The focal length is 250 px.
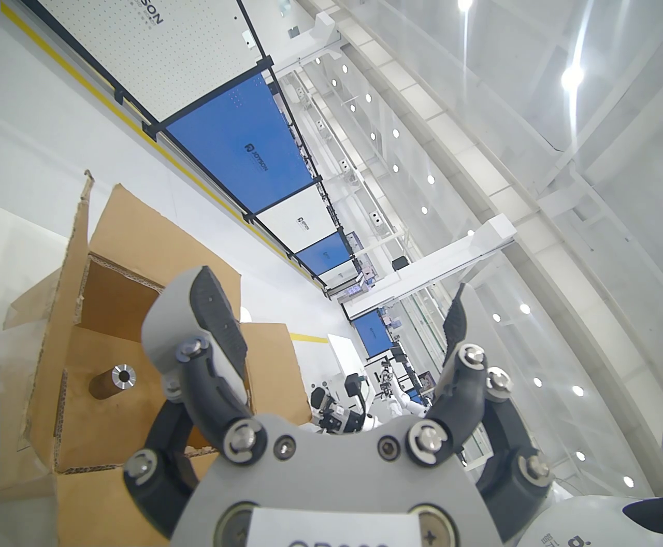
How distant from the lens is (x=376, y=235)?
767.2cm

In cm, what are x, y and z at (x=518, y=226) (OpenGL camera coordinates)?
(372.5, 98.2, -497.1)

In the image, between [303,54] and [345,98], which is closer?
[303,54]

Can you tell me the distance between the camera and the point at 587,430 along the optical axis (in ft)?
16.197

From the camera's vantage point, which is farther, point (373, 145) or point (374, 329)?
point (373, 145)

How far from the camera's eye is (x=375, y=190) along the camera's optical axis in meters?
8.027

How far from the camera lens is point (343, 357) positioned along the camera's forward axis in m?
1.897

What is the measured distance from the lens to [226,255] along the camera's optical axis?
2.334 metres

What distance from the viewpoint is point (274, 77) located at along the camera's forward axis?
2.024 meters

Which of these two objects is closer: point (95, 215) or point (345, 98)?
point (95, 215)

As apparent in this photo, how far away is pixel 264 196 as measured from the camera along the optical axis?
10.244ft

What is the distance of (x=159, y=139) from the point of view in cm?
206.9

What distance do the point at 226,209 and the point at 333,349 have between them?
2054mm

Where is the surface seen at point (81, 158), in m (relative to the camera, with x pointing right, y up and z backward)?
(-1.368, 0.614, -1.218)

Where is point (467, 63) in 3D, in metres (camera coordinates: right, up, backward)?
(2.666, 4.302, -4.753)

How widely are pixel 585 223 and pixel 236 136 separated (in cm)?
582.1

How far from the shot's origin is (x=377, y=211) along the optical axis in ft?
25.694

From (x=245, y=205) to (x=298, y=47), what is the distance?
6.479 metres

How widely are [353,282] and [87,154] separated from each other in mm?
5678

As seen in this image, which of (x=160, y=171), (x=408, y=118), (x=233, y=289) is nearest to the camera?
(x=233, y=289)

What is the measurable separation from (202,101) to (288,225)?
79.57 inches

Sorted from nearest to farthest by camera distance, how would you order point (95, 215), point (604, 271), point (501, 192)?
point (95, 215), point (604, 271), point (501, 192)

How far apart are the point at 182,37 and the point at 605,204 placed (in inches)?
232.31
